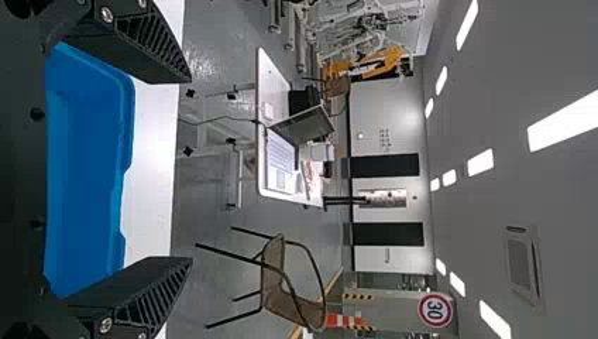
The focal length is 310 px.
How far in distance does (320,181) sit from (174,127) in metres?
1.660

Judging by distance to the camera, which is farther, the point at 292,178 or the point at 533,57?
the point at 533,57

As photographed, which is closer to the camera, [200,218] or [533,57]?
[200,218]

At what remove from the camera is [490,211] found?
4566 mm

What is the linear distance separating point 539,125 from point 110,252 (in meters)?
3.676

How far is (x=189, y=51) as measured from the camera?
77.79 inches

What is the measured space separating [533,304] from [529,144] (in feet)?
5.706

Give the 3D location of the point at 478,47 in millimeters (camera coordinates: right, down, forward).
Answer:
(2752, -1898, 4778)

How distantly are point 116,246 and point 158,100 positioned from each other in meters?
0.286

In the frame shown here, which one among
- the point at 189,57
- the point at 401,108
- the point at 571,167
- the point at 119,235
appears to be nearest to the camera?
the point at 119,235

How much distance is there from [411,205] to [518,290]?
500.7 cm

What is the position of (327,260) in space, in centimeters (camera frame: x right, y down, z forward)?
(50.0, 192.4, 636.4)

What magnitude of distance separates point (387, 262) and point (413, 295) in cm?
156.7

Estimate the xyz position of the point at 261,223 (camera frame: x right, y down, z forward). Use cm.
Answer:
(-40.9, 54.2, 297.8)

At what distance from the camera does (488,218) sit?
4615 mm

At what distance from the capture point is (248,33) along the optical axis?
9.445 ft

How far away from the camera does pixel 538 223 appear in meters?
3.207

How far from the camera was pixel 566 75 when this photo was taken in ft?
8.849

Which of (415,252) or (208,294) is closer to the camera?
(208,294)

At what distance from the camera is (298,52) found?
4490 mm

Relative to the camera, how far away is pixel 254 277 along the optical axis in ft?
8.962

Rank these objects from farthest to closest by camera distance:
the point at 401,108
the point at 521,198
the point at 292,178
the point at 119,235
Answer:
the point at 401,108, the point at 521,198, the point at 292,178, the point at 119,235

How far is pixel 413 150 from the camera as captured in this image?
8.479m
